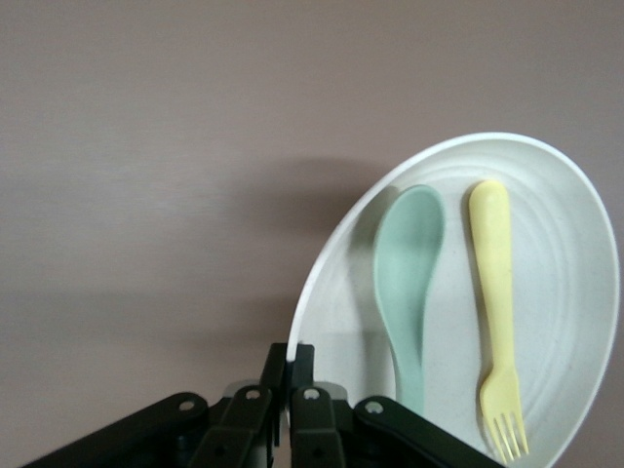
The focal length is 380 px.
distance camera to the plate @ (546, 253) = 21.1 cm
pixel (524, 434) camera distance = 20.9 cm
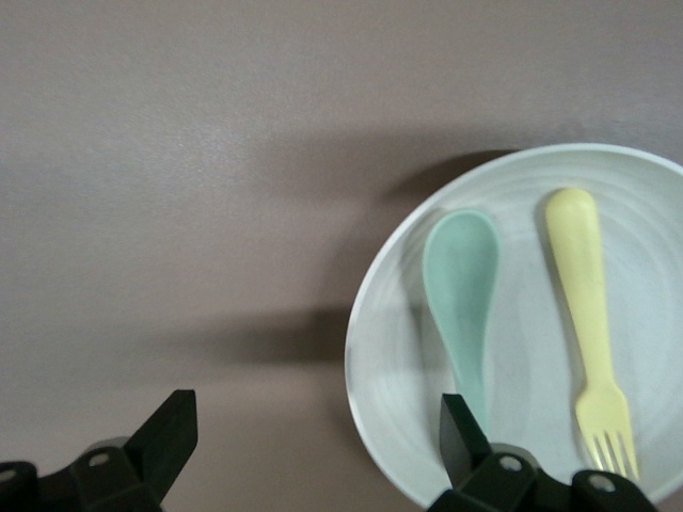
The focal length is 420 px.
distance camera to the green spoon @ (462, 300) = 20.2 cm
pixel (240, 419) camera distance = 22.2 cm
